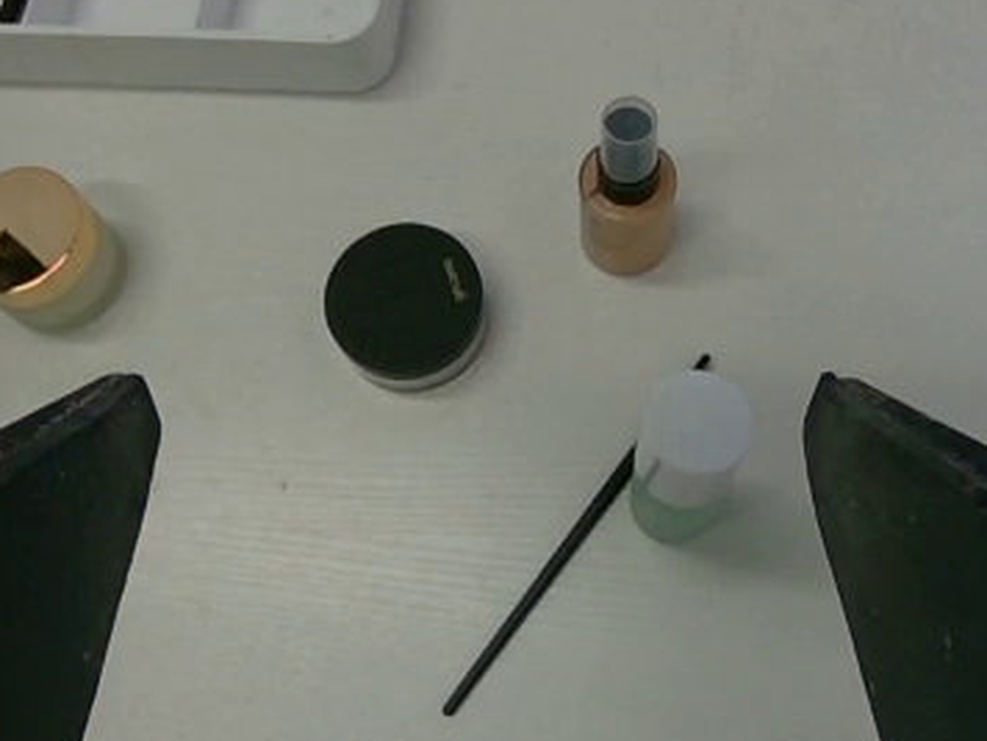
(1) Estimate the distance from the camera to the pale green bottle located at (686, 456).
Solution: ~29.7cm
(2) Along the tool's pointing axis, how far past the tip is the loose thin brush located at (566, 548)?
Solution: ~9.8cm
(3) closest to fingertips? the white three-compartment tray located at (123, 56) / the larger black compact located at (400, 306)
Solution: the larger black compact
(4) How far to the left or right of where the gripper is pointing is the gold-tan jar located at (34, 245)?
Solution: 17.4cm to the left
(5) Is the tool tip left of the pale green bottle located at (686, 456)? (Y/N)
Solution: Y
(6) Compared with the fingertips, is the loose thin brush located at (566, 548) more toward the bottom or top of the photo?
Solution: bottom
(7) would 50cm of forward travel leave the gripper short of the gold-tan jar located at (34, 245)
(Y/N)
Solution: N
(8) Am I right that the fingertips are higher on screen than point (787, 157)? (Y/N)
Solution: N
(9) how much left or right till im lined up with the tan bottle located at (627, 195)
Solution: 5.4cm to the right
